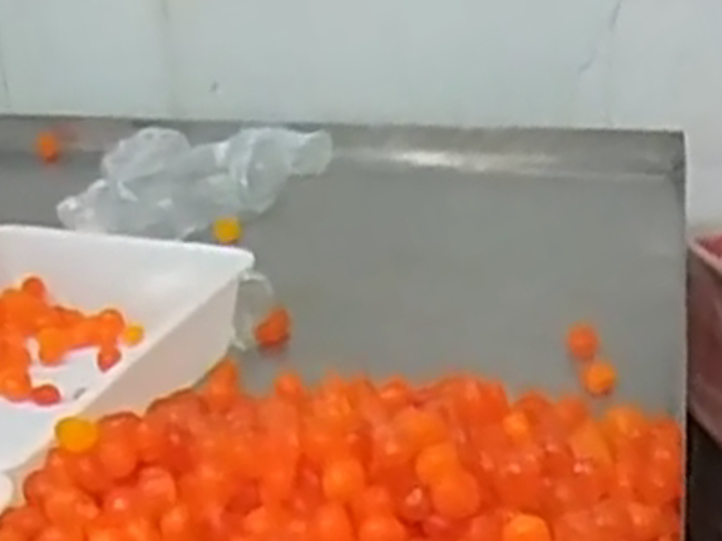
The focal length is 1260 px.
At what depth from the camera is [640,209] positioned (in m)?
1.521

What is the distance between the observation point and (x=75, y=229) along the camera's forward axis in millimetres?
1297

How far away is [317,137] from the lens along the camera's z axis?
1627 millimetres

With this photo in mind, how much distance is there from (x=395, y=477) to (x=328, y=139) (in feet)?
2.841

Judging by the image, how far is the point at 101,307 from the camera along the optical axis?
1.258m

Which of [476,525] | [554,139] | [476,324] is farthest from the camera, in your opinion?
[554,139]

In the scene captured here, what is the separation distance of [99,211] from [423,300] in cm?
38.7

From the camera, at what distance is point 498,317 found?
1432mm

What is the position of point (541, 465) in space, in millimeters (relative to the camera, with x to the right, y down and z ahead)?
(131, 141, 905)

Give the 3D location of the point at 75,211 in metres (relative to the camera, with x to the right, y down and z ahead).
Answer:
(-0.291, -0.061, 1.303)

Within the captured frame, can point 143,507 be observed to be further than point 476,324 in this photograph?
No

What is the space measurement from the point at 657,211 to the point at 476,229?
0.220 meters

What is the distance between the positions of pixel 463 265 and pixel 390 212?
13.1 cm

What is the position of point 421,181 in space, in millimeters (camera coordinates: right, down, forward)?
(79, -116, 1645)

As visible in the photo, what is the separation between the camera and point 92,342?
1.245 metres

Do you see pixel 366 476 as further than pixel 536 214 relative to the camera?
No

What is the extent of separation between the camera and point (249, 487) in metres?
0.860

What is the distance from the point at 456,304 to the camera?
1.456 m

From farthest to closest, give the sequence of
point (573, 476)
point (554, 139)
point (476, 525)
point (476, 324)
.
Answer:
point (554, 139) > point (476, 324) > point (573, 476) > point (476, 525)

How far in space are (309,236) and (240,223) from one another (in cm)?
8.3

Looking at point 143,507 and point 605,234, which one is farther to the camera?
point 605,234

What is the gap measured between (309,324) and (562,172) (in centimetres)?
43.2

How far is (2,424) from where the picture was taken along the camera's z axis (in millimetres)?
1110
